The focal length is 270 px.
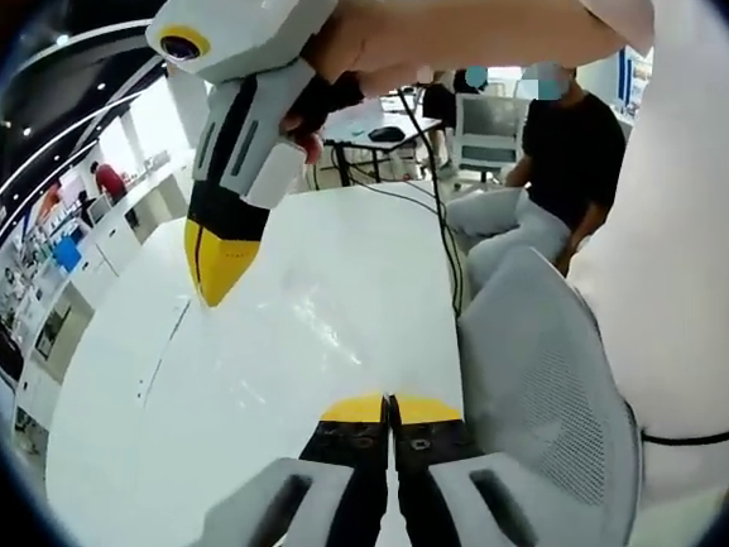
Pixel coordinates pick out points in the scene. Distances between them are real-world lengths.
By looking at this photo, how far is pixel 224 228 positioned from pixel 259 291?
0.444 m

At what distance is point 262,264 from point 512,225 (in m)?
0.848

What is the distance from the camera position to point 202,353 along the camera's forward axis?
428mm

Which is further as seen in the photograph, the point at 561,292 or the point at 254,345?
the point at 254,345

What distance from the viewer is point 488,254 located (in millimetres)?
739

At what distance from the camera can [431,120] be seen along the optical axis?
831 mm

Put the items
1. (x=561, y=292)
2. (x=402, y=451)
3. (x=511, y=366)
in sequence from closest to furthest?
1. (x=402, y=451)
2. (x=561, y=292)
3. (x=511, y=366)

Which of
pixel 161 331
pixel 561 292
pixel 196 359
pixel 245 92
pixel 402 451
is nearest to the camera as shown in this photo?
pixel 402 451

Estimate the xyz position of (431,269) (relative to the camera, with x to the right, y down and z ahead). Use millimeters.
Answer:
(122, -7, 480)

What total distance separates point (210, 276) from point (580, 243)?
887mm

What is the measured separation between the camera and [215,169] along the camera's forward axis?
4.46 inches

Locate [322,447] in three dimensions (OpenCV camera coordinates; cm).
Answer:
(-1.3, 5.1, 6.5)

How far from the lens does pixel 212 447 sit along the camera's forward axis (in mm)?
292

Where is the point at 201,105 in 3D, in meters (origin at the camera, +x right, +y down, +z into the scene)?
(-2.615, -2.568, 2.984)

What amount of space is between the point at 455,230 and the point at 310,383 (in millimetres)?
824

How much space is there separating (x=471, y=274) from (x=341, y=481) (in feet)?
2.573

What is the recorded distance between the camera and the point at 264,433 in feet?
1.012

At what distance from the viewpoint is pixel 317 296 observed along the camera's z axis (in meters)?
0.484

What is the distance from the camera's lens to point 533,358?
0.229 m

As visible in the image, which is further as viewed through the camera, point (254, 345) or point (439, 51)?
point (254, 345)

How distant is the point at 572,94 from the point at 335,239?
813 mm

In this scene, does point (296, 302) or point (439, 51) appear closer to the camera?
point (439, 51)

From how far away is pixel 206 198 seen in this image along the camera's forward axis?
0.374ft
